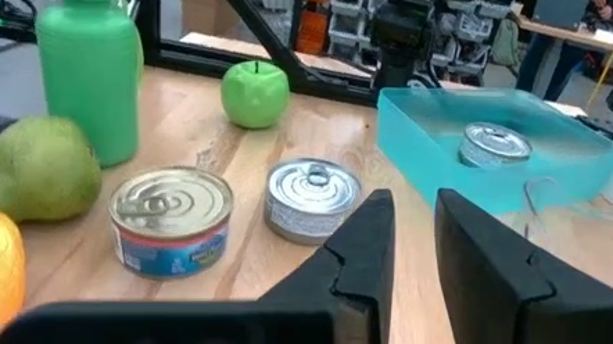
1. After mirroring the image horizontally, which of the two has the larger x coordinate, the apple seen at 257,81 or the green bottle seen at 86,32?
the green bottle
2. If you rotated the image a full 360 degrees, which side of the apple would the green bottle seen at 86,32 be on, left or right?
left
3. Would the test x > width / 2 evaluate to true for the silver tin seen at 494,147?
yes
